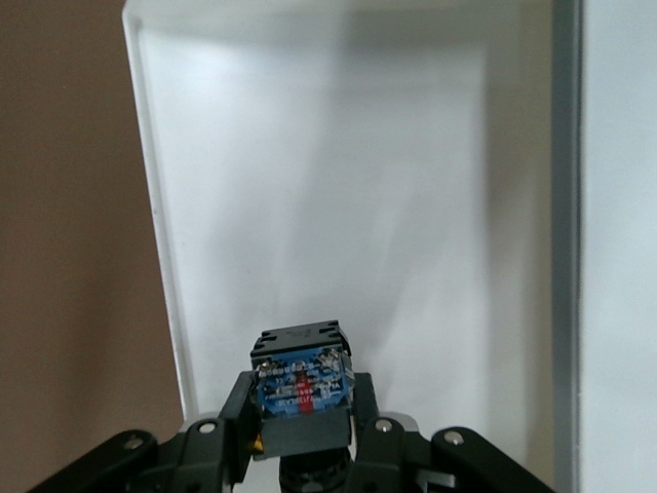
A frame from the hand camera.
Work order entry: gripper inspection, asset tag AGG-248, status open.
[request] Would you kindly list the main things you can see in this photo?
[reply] I can see black gripper arms, a small black part with blue circuitry, a white tray-like surface with a raised rim, a brown surface on the left and a pale grey panel on the right.
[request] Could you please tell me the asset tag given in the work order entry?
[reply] The asset tag is AGG-248.
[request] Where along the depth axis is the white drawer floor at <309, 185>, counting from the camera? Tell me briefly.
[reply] About 7.3 in.
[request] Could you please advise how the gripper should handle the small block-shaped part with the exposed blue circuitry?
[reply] Hold it gently by its black casing and avoid pressing on the exposed blue circuitry.
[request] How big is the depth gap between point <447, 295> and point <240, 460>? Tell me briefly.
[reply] 3.1 in, approximately.
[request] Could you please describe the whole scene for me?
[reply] The view looks onto a smooth, empty white tray-like surface with a raised rim, with soft shadows across it. A brown surface lies to the left, and a grey strip and pale panel run down the right. At the bottom, black mechanical arms with silver screws surround a small black part showing blue circuitry.
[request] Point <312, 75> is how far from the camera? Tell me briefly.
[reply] Depth: 6.9 in.
